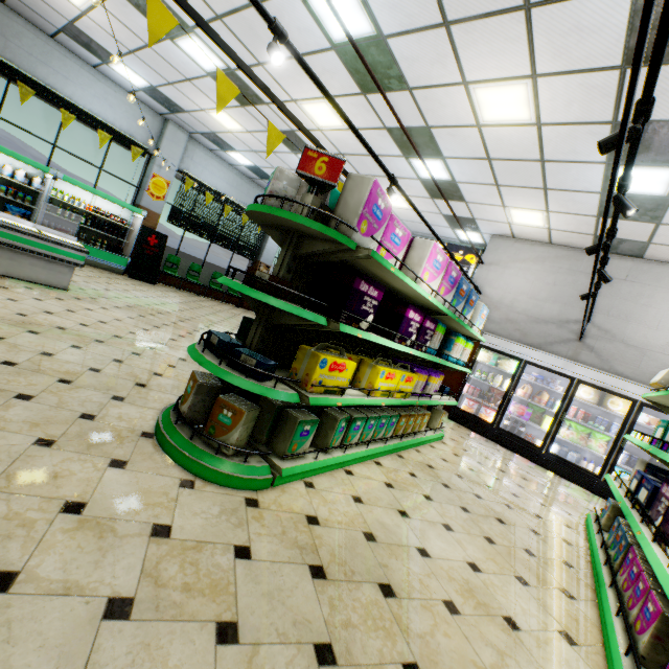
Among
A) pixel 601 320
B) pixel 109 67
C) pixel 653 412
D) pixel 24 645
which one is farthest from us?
pixel 109 67

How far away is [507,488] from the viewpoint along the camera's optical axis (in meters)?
4.73

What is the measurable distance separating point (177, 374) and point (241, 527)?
98.6 inches

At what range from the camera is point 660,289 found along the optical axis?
7.12 m

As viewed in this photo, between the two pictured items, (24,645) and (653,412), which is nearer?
(24,645)

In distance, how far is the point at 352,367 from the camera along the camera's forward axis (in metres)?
2.93

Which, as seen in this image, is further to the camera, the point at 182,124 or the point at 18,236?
the point at 182,124

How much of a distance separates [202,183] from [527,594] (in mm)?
13348

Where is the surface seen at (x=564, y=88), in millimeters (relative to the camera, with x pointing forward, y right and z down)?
(4113, 2834, -3027)

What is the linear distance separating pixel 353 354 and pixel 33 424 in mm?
2608

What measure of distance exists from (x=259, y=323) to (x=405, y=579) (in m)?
2.03

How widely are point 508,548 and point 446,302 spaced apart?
99.9 inches

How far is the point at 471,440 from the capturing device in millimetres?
6887

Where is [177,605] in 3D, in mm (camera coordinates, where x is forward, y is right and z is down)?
(1425, -670, 1155)

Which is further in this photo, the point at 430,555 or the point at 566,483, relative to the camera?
the point at 566,483

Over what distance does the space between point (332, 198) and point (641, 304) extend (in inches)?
313

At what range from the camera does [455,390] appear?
359 inches

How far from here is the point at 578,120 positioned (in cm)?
450

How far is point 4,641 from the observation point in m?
1.10

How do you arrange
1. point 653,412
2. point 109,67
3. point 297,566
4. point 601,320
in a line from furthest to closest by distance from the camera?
point 109,67, point 601,320, point 653,412, point 297,566

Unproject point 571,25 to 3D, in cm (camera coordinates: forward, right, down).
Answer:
(341, 241, -315)

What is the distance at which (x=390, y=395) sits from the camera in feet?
12.2

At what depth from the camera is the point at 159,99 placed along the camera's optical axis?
9219mm
